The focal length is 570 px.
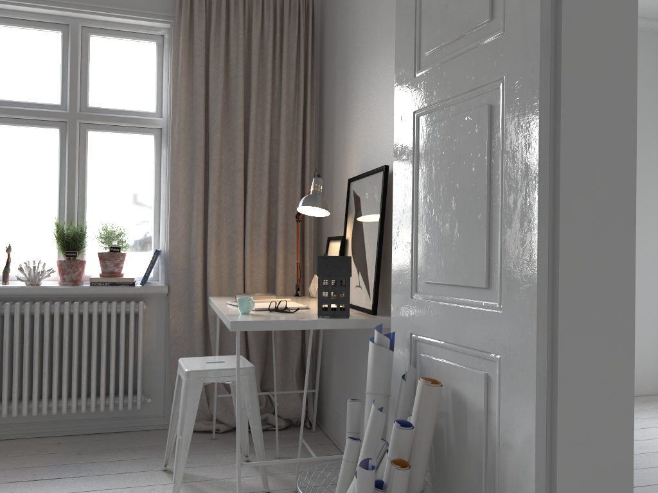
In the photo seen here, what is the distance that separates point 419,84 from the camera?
1.82 metres

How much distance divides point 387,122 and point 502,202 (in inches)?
42.4

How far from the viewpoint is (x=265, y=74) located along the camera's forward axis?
3.38 m

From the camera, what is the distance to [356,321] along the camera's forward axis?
2.17 meters

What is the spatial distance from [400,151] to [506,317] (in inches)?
28.4

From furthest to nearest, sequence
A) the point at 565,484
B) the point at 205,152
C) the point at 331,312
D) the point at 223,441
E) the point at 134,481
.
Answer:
the point at 205,152 > the point at 223,441 > the point at 134,481 > the point at 331,312 > the point at 565,484

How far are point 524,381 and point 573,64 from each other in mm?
778

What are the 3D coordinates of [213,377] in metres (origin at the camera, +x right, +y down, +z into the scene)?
(-0.48, 0.56, 2.39)

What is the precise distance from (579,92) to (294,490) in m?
1.94

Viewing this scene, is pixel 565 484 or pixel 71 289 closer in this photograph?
pixel 565 484

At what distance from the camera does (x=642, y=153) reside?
14.0 feet

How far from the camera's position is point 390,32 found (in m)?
2.44

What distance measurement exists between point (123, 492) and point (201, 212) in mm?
1487

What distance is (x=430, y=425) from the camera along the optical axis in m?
1.61

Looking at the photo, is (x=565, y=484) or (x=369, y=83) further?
(x=369, y=83)

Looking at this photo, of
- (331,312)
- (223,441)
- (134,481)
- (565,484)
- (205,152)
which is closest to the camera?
(565,484)

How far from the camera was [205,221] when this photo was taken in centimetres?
330

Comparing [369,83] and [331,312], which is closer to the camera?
[331,312]

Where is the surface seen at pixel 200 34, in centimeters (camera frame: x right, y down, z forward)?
(-73, -120, 326)

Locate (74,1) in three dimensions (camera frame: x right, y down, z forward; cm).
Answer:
(-141, -135, 316)

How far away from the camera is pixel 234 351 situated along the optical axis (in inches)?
128

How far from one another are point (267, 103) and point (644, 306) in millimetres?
3133

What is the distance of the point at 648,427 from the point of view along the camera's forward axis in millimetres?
3441
